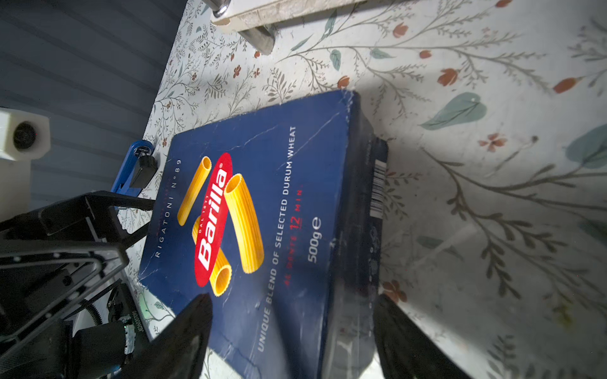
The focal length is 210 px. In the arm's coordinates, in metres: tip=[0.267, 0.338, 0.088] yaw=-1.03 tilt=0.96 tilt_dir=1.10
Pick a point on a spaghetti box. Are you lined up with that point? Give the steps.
Spaghetti box: pixel (264, 232)
Where the gripper would land if lowered vertically: (293, 304)
Offset right in the image ≈ -0.020 m
Offset up in the image ≈ 0.032 m
Image right, in the arm's axes = (cos(yaw), sin(yaw)) = (cos(-1.03), sin(-1.03)) = (0.515, -0.857)
Image up, in the arm's axes = (-sin(yaw), cos(yaw)) = (0.857, 0.515)
Move = offset right × image right + offset up × image up = -0.020 × (0.515, -0.857) + 0.032 × (0.857, 0.515) = (0.017, 0.034) m
Goal = tip + move = (0.267, 0.338) + (0.017, 0.034) = (0.284, 0.372) m
Distance to move = √(0.017² + 0.034²) = 0.038 m
Lined up (within 0.02 m)? 0.038 ≥ 0.02, so no
